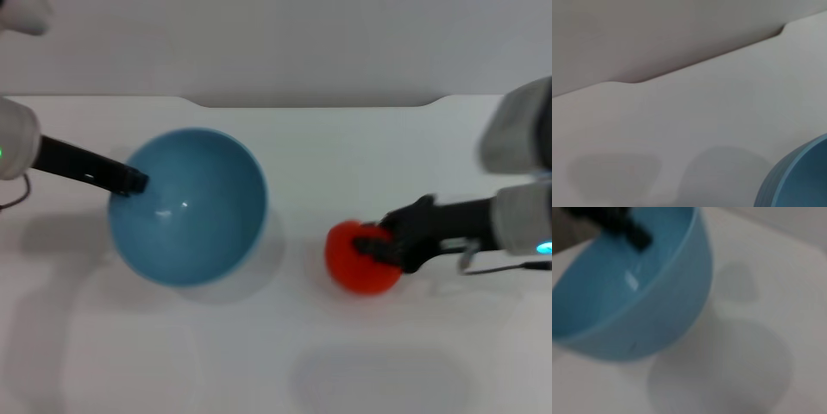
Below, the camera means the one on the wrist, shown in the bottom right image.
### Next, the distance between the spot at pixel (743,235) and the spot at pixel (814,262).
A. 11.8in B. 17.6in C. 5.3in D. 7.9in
C.

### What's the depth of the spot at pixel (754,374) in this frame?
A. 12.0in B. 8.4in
A.

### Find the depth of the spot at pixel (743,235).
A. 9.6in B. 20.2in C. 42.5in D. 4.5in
B.

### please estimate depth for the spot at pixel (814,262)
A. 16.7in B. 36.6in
A.

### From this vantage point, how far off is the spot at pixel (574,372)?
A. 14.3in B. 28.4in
A.

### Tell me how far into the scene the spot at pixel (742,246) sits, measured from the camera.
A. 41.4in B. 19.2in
B.

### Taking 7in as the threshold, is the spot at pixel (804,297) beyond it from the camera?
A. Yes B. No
A.

